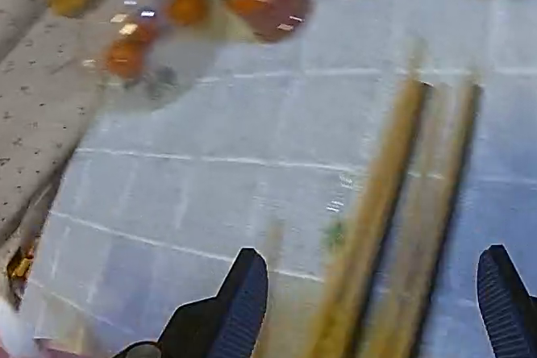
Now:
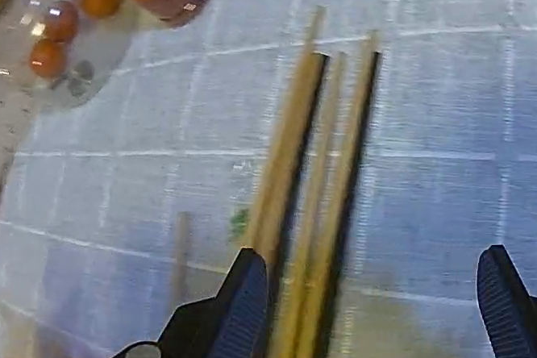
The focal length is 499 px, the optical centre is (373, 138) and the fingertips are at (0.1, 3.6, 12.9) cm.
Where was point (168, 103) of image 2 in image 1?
[260, 115]
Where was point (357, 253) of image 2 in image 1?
[455, 267]
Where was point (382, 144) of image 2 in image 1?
[481, 170]
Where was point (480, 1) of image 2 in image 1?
out of view
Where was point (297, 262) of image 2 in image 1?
[393, 273]
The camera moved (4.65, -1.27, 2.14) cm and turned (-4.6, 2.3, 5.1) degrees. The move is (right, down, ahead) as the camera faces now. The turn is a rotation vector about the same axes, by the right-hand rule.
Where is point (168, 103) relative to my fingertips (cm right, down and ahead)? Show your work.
Same point in image 1: (260, 115)
Lens distortion: too large to triangulate
Estimated depth ≈ 33.5 cm
Right of the camera ≈ -14.7 cm
Down from the camera ≈ -2.5 cm
From the fingertips = (right, down, depth) − fingertips = (-14.7, -2.5, 33.5) − (0.1, 3.6, 12.9) = (-14.8, -6.1, 20.6) cm
Would closing now pinch that exact spot? no
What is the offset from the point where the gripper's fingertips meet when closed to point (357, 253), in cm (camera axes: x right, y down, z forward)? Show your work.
Same point in image 1: (455, 267)
Lens distortion: small
Corrected for the turn = (455, 267) rotated by (4.6, -2.3, -5.1) degrees = (442, 218)
Parallax in x = 442 − 357 = 85 px
Pixels from centre = 442 − 373 = 69 px
Depth = (focal length × move right − pixels from centre × move ahead) / parallax = (499 × 4.65 − 69 × 2.14) / 85 = (2320.35 − 147.66) / 85 = 2172.69 / 85 = 25.6 cm
Right of the camera = (x − centre x) × depth / focal length = (357 − 373) × 25.6 / 499 = -0.8 cm
Down from the camera = (y − centre y) × depth / focal length = (253 − 138) × 25.6 / 499 = 5.9 cm
From the fingertips = (right, down, depth) − fingertips = (-0.8, 5.9, 25.6) − (0.1, 3.6, 12.9) = (-0.9, 2.3, 12.7) cm
Would closing now pinch that exact spot? no
